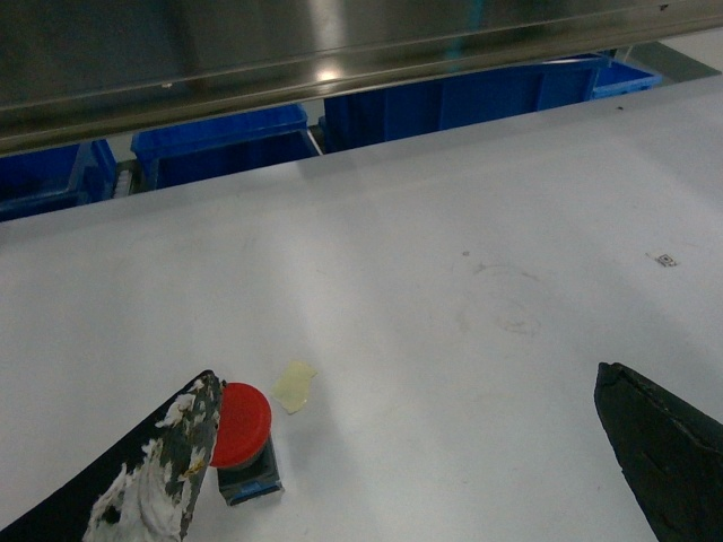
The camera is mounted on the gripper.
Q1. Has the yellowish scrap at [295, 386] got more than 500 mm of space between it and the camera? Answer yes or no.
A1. No

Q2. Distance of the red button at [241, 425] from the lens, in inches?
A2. Around 7.8 in

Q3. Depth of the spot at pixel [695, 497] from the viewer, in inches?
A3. Around 2.9 in

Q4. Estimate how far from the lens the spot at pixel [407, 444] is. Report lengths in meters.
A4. Around 0.265 m

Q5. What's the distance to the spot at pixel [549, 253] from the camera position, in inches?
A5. Around 14.4 in

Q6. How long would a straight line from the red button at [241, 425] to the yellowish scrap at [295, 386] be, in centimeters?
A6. Around 9.2 cm

